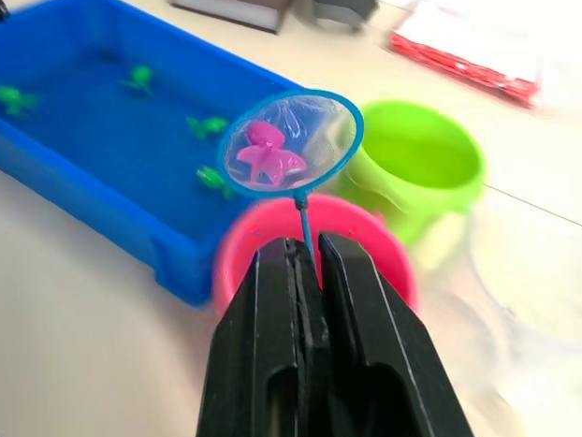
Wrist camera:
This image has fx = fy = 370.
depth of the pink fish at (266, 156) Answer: Roughly 177 mm
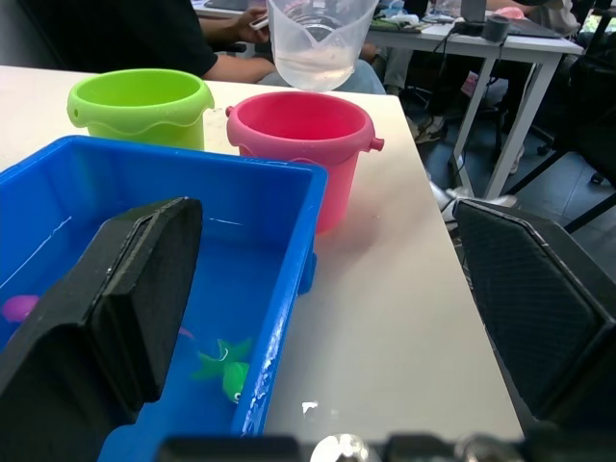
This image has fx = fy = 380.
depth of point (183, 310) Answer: Roughly 85 mm
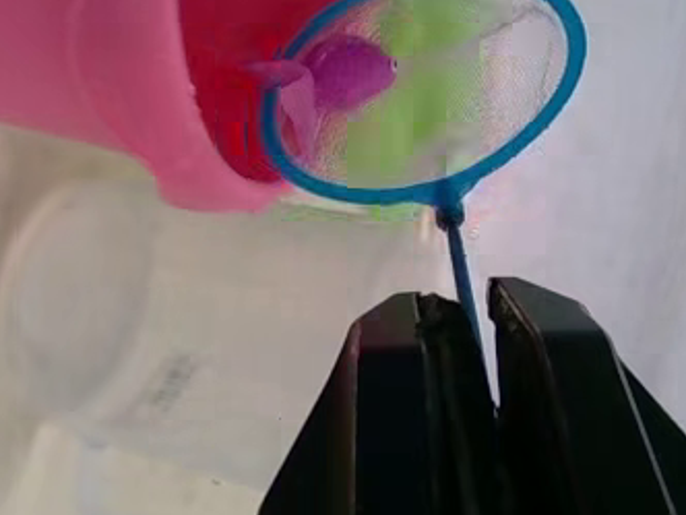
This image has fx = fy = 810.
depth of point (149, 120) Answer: Roughly 159 mm
